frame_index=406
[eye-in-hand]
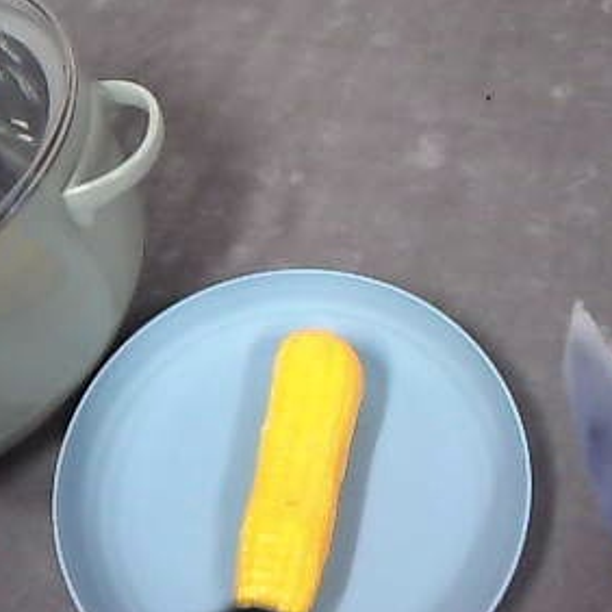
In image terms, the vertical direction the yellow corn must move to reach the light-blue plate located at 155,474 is down.
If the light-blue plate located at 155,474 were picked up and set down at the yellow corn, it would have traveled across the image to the right.
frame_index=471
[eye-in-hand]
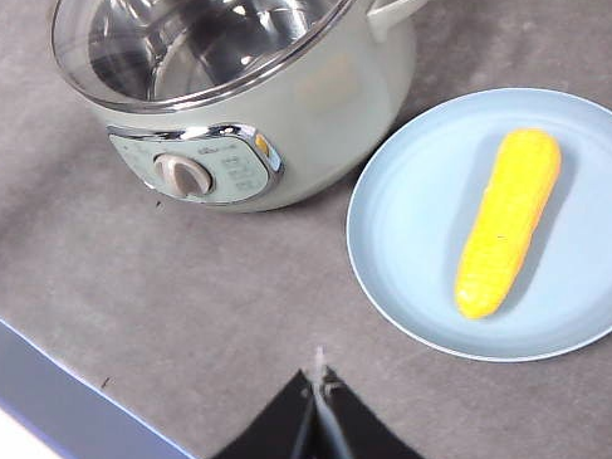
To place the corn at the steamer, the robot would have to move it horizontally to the left in the image.
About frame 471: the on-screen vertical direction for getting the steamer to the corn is down
